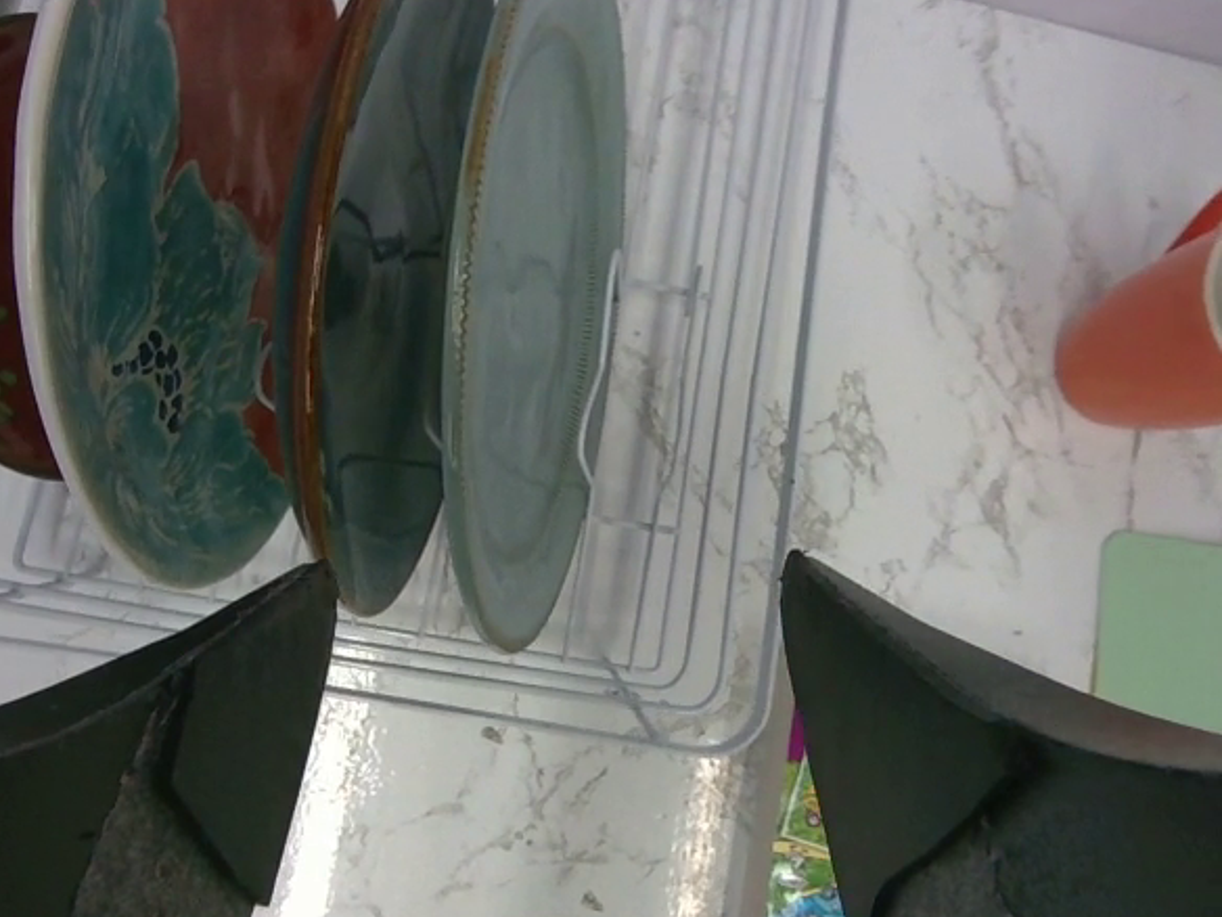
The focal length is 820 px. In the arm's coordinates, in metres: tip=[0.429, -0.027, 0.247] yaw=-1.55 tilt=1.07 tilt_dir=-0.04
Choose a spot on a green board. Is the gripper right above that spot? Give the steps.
Green board: at (1160, 627)
Spot straight below the gripper: (523, 602)
Error right in the picture: about 0.319 m
Error up in the picture: about -0.008 m
Picture right, in the arm's axes = (cos(yaw), sin(yaw)) = (cos(-1.55), sin(-1.55)) = (0.021, -1.000)
Picture up, in the arm's axes = (-sin(yaw), cos(yaw)) = (1.000, 0.021)
Move = error right * picture right + error up * picture up = 0.319 * (0.021, -1.000) + (-0.008) * (1.000, 0.021) = (-0.001, -0.319) m
Goal = tip + move = (0.429, -0.027) + (-0.001, -0.319) = (0.428, -0.346) m
Length of the move = sqrt((-0.001)^2 + (-0.319)^2) = 0.319 m
Lined up (within 0.02 m)? 0.319 >= 0.02, so no
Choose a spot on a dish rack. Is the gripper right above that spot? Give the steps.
Dish rack: at (658, 652)
Spot straight below the gripper: (523, 602)
Error right in the picture: about 0.070 m
Error up in the picture: about -0.017 m
Picture right, in the arm's axes = (cos(yaw), sin(yaw)) = (cos(-1.55), sin(-1.55)) = (0.021, -1.000)
Picture up, in the arm's axes = (-sin(yaw), cos(yaw)) = (1.000, 0.021)
Move = error right * picture right + error up * picture up = 0.070 * (0.021, -1.000) + (-0.017) * (1.000, 0.021) = (-0.016, -0.070) m
Goal = tip + move = (0.429, -0.027) + (-0.016, -0.070) = (0.413, -0.097) m
Length of the move = sqrt((-0.016)^2 + (-0.070)^2) = 0.072 m
Lined up (within 0.02 m)? 0.072 >= 0.02, so no
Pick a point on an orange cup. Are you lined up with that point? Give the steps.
Orange cup: at (1141, 359)
Spot straight below the gripper: (523, 602)
Error right in the picture: about 0.269 m
Error up in the picture: about 0.106 m
Picture right, in the arm's axes = (cos(yaw), sin(yaw)) = (cos(-1.55), sin(-1.55)) = (0.021, -1.000)
Picture up, in the arm's axes = (-sin(yaw), cos(yaw)) = (1.000, 0.021)
Move = error right * picture right + error up * picture up = 0.269 * (0.021, -1.000) + 0.106 * (1.000, 0.021) = (0.112, -0.267) m
Goal = tip + move = (0.429, -0.027) + (0.112, -0.267) = (0.541, -0.294) m
Length of the move = sqrt(0.112^2 + (-0.267)^2) = 0.290 m
Lined up (within 0.02 m)? 0.290 >= 0.02, so no
